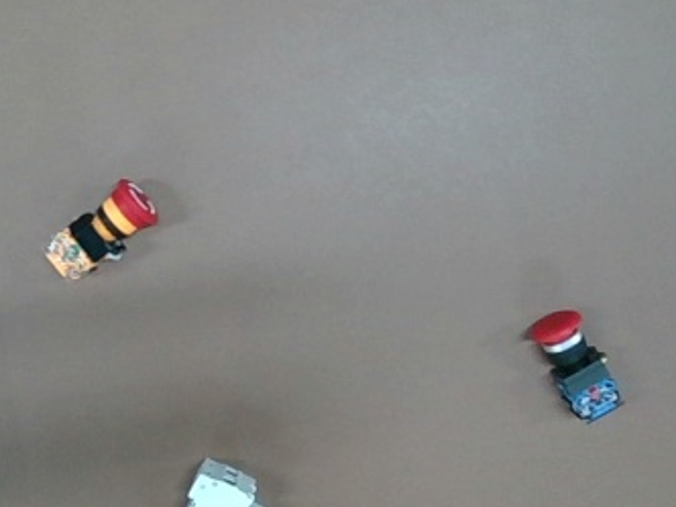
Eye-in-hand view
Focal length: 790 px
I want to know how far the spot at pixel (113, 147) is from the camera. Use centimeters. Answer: 56.7 cm
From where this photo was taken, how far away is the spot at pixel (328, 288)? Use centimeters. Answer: 58.1 cm
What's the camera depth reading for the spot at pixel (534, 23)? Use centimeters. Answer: 57.0 cm
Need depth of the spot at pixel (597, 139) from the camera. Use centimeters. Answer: 57.9 cm
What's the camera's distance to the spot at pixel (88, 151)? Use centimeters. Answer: 56.6 cm
